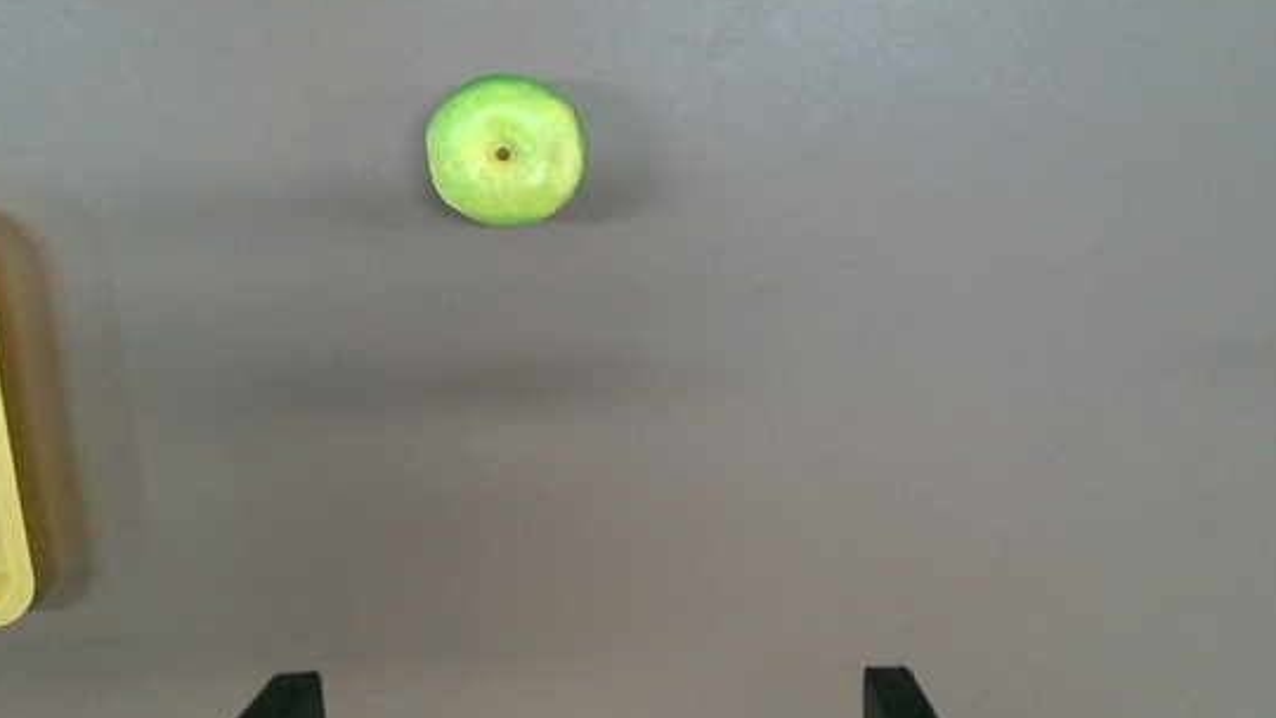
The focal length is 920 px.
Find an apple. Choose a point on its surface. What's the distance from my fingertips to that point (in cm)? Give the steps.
Where the fingertips would meet: at (595, 686), depth ~ 16.4 cm
Apple: at (504, 142), depth ~ 45.4 cm
Ahead = object depth - fingertip depth = 45.4 - 16.4 = 29.0 cm
Right of the fingertips ~ -6.4 cm
Down from the fingertips ~ -16.4 cm
Total distance = sqrt(ahead**2 + right**2 + down**2) = sqrt(29.0**2 + (-6.4)**2 + (-16.4)**2) = 33.9 cm
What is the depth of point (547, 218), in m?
0.48
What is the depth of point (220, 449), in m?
0.57
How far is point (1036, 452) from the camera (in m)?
0.57
